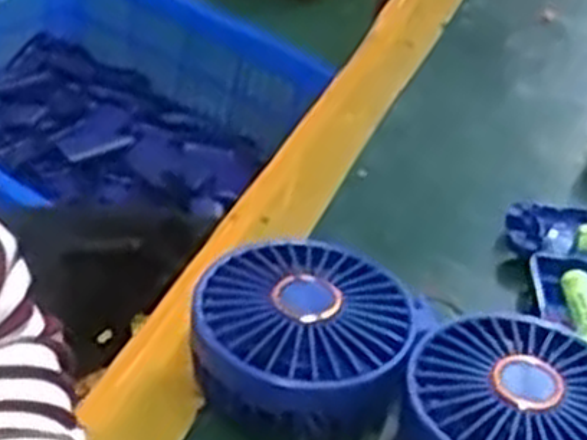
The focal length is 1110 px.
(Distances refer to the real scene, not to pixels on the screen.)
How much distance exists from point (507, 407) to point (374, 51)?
423 millimetres

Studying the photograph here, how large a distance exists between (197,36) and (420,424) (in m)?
1.234

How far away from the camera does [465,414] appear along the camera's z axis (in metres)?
0.409

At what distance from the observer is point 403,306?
44.3 centimetres

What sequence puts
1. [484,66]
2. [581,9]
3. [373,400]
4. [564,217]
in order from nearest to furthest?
[373,400] < [564,217] < [484,66] < [581,9]

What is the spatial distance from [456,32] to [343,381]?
1.427ft

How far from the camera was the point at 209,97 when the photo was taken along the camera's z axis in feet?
5.163

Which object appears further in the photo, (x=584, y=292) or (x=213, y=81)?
(x=213, y=81)

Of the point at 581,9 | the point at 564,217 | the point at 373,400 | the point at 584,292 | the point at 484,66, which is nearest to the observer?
the point at 373,400

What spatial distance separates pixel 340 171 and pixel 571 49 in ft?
0.934

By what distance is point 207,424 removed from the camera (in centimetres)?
42.7

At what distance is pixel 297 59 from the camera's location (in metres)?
1.476

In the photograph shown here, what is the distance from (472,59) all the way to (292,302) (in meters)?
0.344

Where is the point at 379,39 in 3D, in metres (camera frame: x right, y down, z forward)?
(0.062, -0.132, 0.799)

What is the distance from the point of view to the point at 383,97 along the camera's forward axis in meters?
0.676

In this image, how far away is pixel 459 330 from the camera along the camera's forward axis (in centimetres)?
43.1

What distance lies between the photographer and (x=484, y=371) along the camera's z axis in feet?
1.363

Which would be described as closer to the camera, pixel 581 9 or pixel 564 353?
pixel 564 353

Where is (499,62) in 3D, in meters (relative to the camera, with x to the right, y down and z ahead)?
(0.137, -0.104, 0.723)

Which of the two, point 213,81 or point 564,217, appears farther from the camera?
point 213,81

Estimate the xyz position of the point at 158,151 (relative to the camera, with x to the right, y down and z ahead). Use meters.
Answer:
(-0.179, -0.091, 1.478)

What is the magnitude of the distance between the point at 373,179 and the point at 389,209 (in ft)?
0.081

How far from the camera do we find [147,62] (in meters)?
1.645
